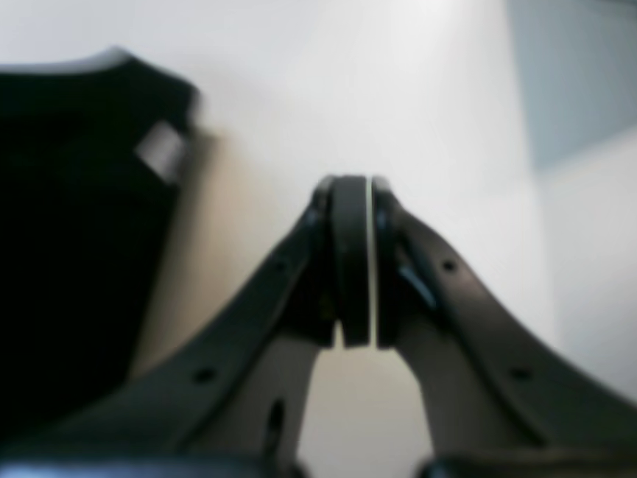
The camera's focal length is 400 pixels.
Input: Is point (x=277, y=113) at less than 150 mm from the camera?
A. Yes
B. No
Output: B.
Input: Which is nearer to the camera, would you say: point (x=65, y=20) or point (x=590, y=357)?
A. point (x=590, y=357)
B. point (x=65, y=20)
Output: A.
Input: Work out how far point (x=284, y=26) is from the camera's viewpoint.
A. 586 mm
B. 84 mm
C. 161 mm
D. 307 mm
Output: D.
Input: Please tell me the depth of point (x=465, y=113) as seen from the camera.
A. 473 mm
B. 283 mm
C. 791 mm
D. 169 mm
Output: B.
Input: Which of point (x=556, y=243) and point (x=38, y=50) is at the greater distance from the camera?
A. point (x=556, y=243)
B. point (x=38, y=50)
Output: B.
